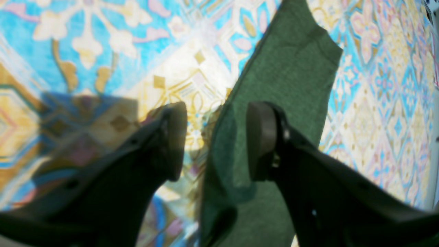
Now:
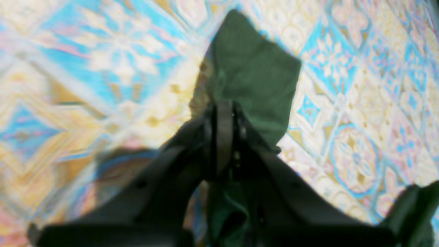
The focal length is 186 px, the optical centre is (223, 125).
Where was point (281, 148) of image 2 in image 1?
hidden
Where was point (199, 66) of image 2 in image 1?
[195, 57]
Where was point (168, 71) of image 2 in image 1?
[153, 57]
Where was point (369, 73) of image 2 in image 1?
[369, 92]
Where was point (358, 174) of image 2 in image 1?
hidden
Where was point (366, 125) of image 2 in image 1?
[354, 148]
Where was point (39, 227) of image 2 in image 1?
out of view
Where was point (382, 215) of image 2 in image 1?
hidden
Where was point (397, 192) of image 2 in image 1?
hidden
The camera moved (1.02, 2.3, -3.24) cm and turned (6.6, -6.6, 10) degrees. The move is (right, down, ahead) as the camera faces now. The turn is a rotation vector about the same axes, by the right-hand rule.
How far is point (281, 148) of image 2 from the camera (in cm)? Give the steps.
Same point in image 1: hidden, so can't triangulate
Depth by eye ≈ 18.2 cm
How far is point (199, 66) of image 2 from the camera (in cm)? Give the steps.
Same point in image 1: (195, 57)
Lens distortion: small
Corrected for the turn = (195, 57) rotated by (-6.6, 6.6, -10) degrees = (208, 85)
Shift in y = 85 − 66 = 19 px
Pixels from centre = 85 − 125 = -40 px
Depth = (focal length × move down − pixels from centre × move ahead) / shift = (186 × 2.3 − (-40) × (-3.24)) / 19 = (427.8 − 129.6) / 19 = 298.2 / 19 = 15.7 cm
